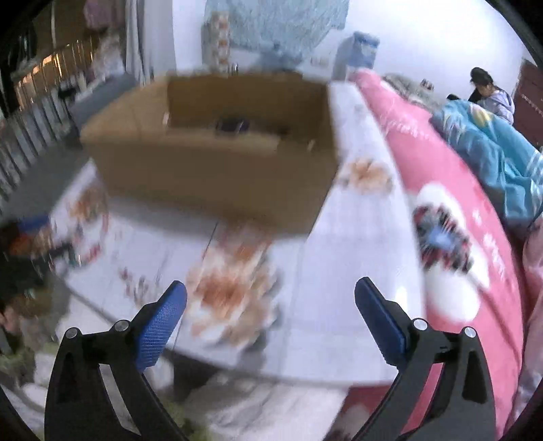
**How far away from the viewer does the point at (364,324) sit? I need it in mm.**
Approximately 190 mm

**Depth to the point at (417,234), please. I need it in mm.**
Approximately 250 mm

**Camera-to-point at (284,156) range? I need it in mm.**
Approximately 162 mm

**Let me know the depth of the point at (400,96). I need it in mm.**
Approximately 556 mm

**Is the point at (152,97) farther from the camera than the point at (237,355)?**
Yes

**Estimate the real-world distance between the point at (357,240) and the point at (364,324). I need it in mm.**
Approximately 108 mm

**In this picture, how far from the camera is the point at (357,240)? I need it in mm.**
Approximately 252 mm

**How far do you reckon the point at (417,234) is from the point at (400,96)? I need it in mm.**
Approximately 646 mm

